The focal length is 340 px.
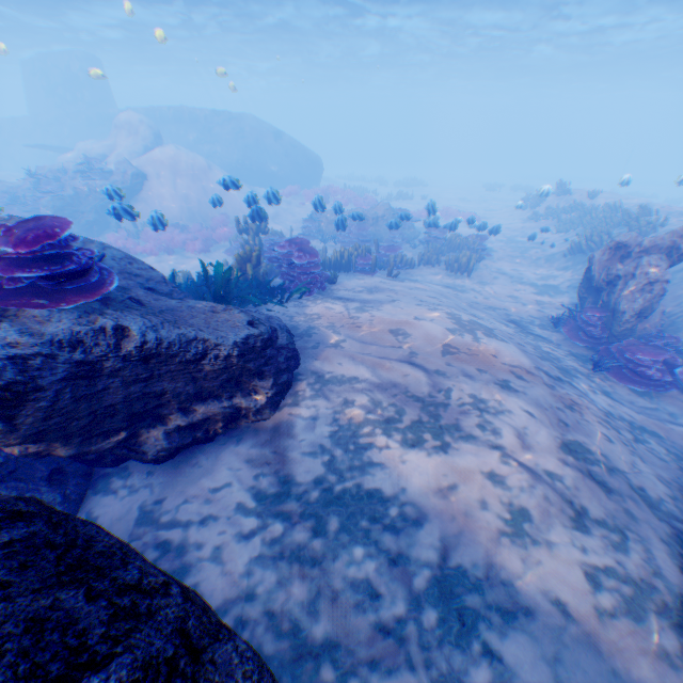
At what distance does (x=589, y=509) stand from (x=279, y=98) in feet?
312

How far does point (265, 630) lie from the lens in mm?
2455

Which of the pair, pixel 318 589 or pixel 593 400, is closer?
pixel 318 589

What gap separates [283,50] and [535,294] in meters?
39.9

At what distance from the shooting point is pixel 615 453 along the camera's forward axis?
442 cm

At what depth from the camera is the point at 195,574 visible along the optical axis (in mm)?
2785

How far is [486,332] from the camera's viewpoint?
21.6 feet

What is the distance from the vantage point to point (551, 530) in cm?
307

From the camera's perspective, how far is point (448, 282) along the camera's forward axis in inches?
504

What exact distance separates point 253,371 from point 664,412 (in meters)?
7.85

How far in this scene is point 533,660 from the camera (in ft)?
7.52

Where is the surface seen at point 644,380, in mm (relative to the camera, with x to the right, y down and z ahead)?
(6485, 835, 7320)

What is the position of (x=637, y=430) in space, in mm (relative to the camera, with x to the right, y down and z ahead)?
(5017, 1510, 5785)

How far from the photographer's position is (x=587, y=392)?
629cm

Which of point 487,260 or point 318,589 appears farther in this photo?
point 487,260

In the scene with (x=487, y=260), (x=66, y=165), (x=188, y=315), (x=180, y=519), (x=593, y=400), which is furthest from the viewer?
(x=66, y=165)

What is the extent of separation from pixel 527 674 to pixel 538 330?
8729 mm

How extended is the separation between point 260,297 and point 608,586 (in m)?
6.79

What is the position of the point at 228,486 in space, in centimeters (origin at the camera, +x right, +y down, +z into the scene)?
(-114, 146, 345)

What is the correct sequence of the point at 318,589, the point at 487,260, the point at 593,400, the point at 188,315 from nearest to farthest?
the point at 318,589 < the point at 188,315 < the point at 593,400 < the point at 487,260

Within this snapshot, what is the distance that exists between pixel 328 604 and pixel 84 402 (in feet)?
8.51

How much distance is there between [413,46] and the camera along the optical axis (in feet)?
110

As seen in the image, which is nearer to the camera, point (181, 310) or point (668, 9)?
point (181, 310)
